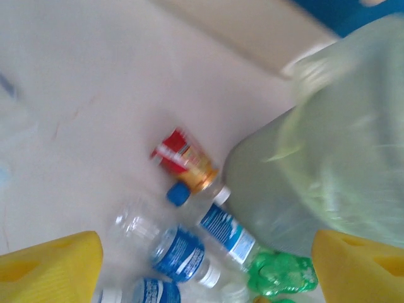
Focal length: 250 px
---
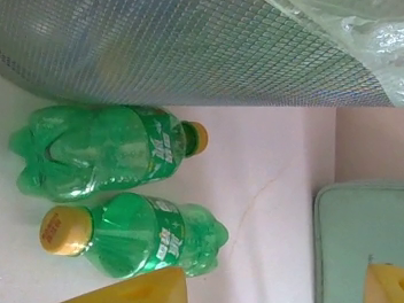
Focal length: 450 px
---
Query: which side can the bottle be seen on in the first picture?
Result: right
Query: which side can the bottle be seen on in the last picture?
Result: left
